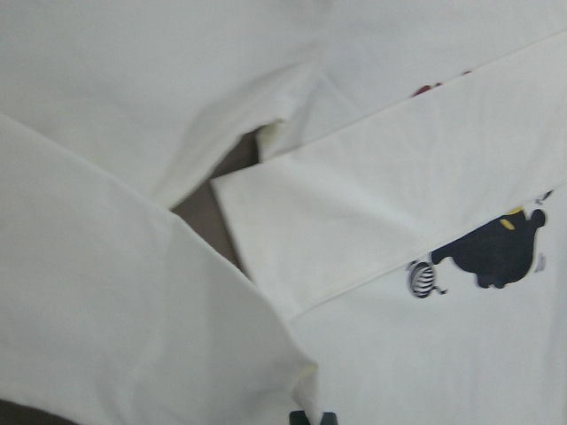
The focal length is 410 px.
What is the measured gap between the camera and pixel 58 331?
0.703 feet

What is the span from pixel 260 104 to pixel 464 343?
0.297 meters

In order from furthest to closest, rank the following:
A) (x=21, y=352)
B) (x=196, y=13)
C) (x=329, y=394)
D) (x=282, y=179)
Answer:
1. (x=329, y=394)
2. (x=282, y=179)
3. (x=196, y=13)
4. (x=21, y=352)

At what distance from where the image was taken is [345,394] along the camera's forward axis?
334 mm

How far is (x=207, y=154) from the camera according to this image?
0.857 feet

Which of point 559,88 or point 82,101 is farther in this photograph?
point 559,88

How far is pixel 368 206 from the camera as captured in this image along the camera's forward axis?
325 millimetres

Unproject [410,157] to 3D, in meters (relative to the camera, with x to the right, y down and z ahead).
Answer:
(0.104, -0.048, 0.340)

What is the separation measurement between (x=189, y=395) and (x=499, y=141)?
0.347 meters

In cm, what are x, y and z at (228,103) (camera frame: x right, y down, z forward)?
(-3.6, -7.2, 26.7)

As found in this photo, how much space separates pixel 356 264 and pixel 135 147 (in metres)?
0.184

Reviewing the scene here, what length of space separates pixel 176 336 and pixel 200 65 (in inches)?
6.49

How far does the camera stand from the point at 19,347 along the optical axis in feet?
0.681

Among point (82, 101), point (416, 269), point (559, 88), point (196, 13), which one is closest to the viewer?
point (82, 101)

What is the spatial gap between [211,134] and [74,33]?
0.091 metres

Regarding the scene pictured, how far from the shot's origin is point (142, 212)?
0.745 feet

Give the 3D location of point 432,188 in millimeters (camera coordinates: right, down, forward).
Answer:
(128, -23, 355)

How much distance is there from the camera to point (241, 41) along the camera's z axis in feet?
0.879

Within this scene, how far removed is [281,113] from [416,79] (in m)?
0.130

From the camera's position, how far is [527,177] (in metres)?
0.414

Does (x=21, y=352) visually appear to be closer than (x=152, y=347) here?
Yes

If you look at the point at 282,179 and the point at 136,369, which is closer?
the point at 136,369

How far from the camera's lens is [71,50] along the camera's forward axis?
0.225 meters
